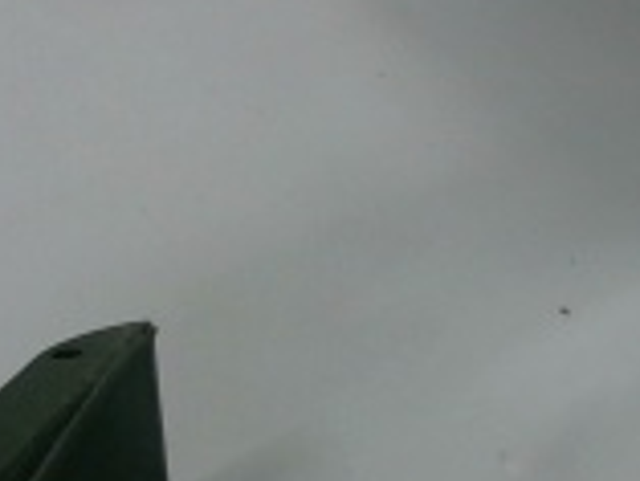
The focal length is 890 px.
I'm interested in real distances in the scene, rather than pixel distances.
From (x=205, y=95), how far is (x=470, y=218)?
53mm

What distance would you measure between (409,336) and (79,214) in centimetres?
5.7

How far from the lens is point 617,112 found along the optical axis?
161mm

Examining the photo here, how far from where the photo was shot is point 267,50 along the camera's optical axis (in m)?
0.17

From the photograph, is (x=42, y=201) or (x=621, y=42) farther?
(x=621, y=42)

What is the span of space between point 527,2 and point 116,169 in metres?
0.09

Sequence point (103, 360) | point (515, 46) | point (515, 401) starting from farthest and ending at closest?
point (515, 46) → point (515, 401) → point (103, 360)

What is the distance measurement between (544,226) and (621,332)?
0.075ft

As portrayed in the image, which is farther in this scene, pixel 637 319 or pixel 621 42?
pixel 621 42

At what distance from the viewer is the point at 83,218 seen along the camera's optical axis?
14.6cm

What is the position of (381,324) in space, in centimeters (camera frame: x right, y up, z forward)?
(1.0, -1.3, 13.3)

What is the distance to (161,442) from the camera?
9.6 centimetres

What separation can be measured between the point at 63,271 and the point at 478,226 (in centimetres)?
6.5

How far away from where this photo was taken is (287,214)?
0.15 metres

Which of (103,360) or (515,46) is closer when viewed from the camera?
(103,360)

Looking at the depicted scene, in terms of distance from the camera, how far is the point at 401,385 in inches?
4.96

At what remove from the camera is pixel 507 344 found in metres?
0.13

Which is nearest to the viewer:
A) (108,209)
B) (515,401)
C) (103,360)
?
(103,360)

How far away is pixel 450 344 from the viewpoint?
5.13 inches

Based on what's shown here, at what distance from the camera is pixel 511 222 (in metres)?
0.14

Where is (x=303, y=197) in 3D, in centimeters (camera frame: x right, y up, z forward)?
(-0.2, 0.7, 14.9)

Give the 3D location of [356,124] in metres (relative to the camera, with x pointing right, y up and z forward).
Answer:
(0.007, 0.020, 0.159)

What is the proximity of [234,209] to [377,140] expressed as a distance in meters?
0.03
